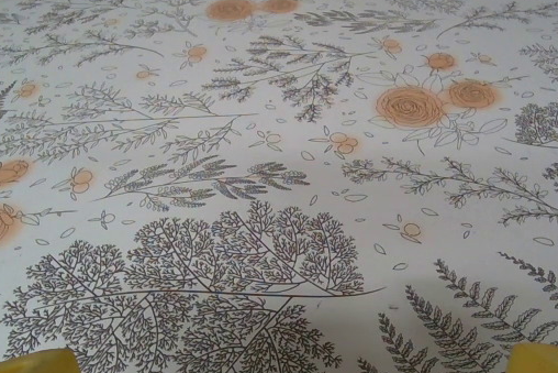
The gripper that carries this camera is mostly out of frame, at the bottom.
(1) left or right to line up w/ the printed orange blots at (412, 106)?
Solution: Right
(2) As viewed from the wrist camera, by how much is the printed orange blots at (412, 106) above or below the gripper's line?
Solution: Up: 0.6 inches
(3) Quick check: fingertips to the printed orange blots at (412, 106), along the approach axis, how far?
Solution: 7.5 inches
